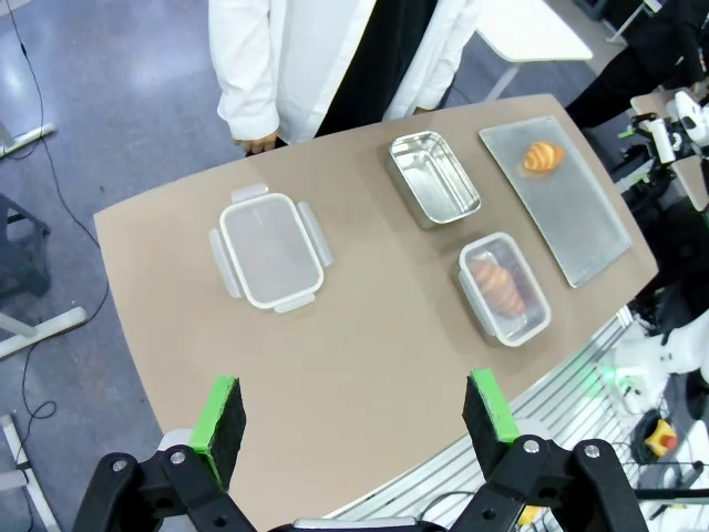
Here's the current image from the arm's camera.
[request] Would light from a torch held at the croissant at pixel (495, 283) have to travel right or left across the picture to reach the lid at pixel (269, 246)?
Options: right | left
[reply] left
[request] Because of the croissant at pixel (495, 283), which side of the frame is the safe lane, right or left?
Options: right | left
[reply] left
